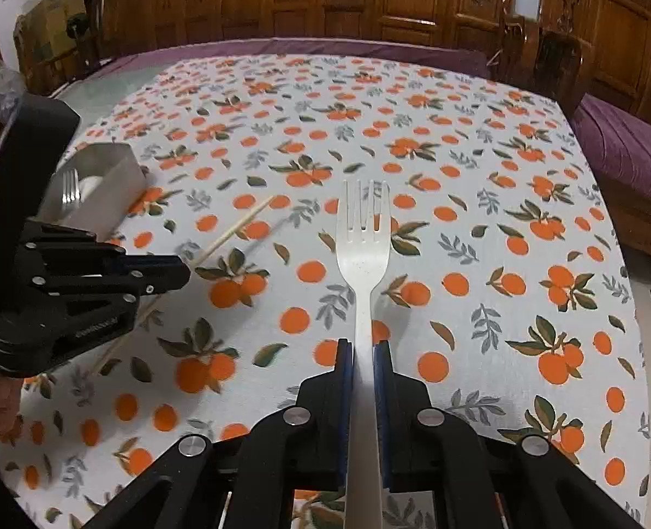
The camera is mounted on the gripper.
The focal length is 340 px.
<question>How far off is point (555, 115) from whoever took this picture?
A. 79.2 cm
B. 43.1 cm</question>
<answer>B</answer>
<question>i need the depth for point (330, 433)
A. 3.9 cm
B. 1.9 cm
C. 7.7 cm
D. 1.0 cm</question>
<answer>C</answer>
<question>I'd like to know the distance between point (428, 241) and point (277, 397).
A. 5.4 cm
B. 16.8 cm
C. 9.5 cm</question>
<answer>B</answer>
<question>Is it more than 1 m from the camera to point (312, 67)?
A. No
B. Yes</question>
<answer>A</answer>
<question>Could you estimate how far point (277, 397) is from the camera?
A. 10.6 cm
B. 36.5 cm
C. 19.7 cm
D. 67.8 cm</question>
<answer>C</answer>
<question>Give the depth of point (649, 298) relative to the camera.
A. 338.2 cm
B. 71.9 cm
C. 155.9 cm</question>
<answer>B</answer>
